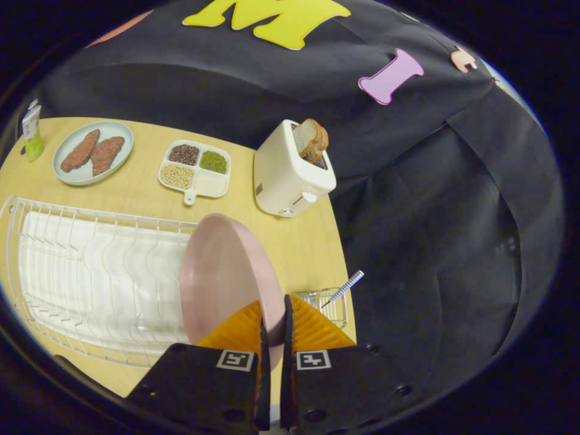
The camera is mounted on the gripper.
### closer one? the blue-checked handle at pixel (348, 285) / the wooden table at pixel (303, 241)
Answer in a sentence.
The nearer one is the blue-checked handle.

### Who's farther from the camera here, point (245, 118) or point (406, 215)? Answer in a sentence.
Point (406, 215) is farther.

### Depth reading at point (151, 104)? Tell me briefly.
Roughly 34.0 cm.

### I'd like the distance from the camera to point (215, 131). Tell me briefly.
Roughly 52.0 cm from the viewpoint.

